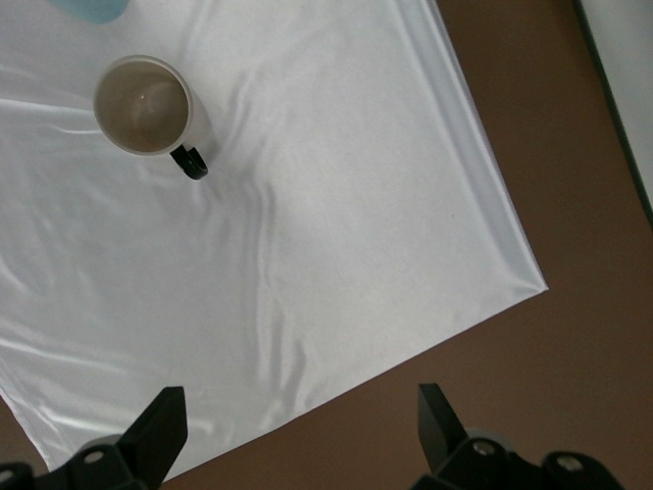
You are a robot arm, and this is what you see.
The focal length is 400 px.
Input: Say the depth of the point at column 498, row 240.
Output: 0.523m
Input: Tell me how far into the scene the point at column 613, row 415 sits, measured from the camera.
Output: 0.583m
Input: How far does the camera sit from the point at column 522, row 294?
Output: 0.538m
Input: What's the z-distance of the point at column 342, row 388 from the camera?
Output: 0.537m
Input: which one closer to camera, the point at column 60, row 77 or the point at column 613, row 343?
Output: The point at column 60, row 77
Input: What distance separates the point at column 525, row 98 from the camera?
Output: 0.498m
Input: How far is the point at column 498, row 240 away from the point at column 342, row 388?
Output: 0.289m
